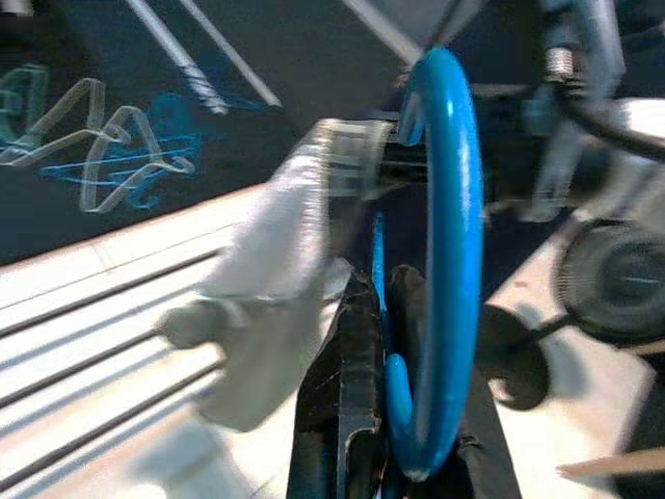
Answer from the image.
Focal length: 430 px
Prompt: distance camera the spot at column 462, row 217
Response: 2.0 inches.

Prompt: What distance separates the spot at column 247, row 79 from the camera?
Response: 55.8 inches.

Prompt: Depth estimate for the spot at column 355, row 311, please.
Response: 3.1 inches.

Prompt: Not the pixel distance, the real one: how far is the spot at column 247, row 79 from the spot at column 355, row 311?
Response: 58.7 inches.

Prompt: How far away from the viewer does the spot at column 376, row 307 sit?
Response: 3.2 inches.

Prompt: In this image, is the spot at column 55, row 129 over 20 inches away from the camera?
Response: Yes.

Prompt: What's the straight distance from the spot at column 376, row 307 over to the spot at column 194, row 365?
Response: 34.5 inches.

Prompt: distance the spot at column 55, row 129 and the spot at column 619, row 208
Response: 46.1 inches.

